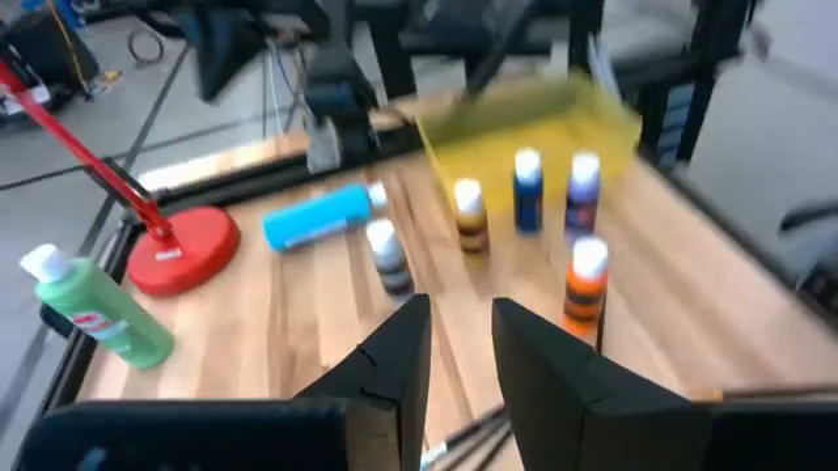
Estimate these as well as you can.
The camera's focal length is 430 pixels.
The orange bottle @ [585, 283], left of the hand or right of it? Right
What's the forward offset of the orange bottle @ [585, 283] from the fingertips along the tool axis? 0.226 m
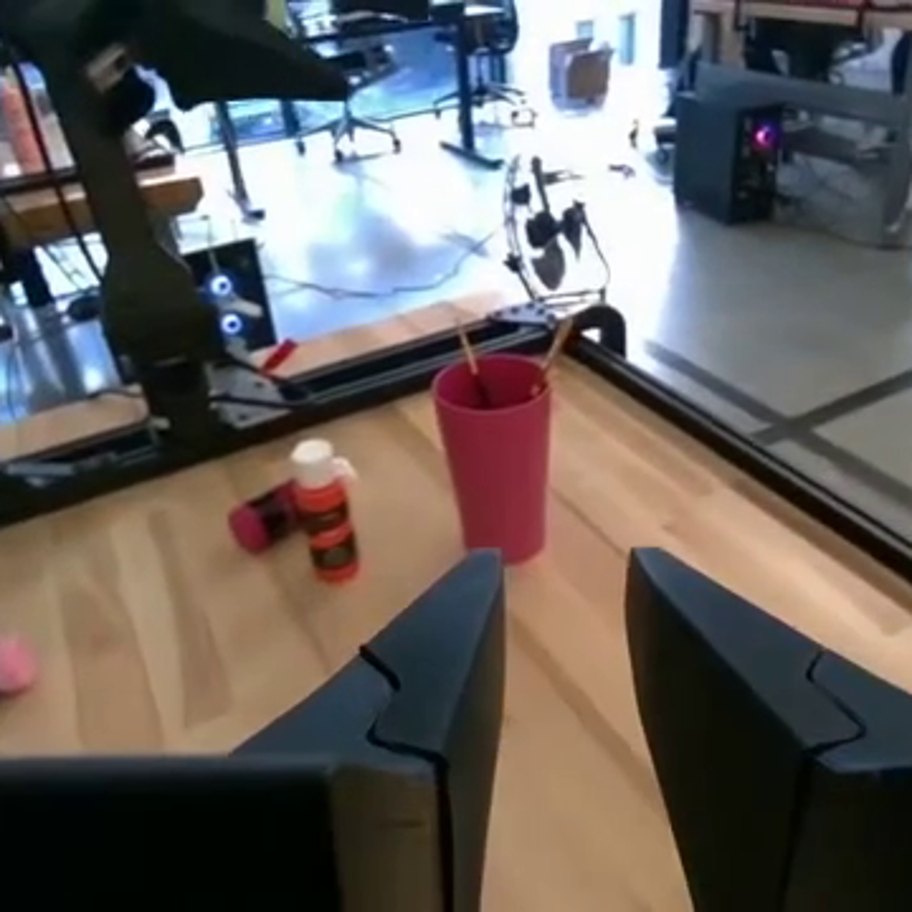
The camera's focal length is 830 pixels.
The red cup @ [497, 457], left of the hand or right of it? Left
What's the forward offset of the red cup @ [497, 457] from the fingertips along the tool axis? 0.393 m
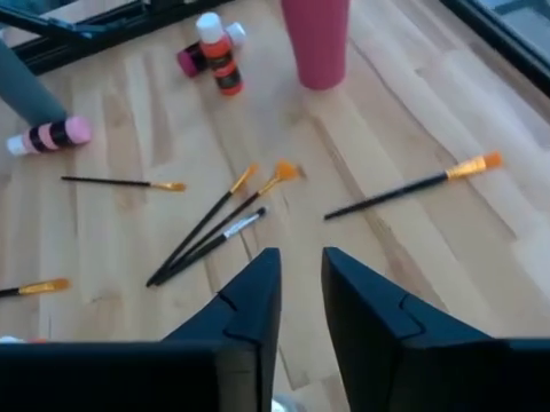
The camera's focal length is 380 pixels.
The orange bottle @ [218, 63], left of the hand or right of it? Left
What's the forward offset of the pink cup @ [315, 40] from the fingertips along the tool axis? 0.346 m
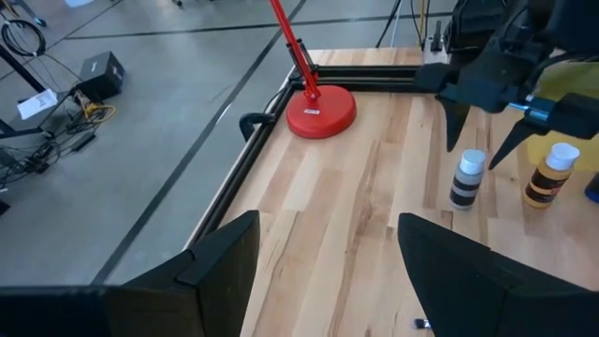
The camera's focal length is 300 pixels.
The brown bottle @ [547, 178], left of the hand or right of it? Right
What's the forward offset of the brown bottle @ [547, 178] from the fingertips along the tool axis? 0.257 m
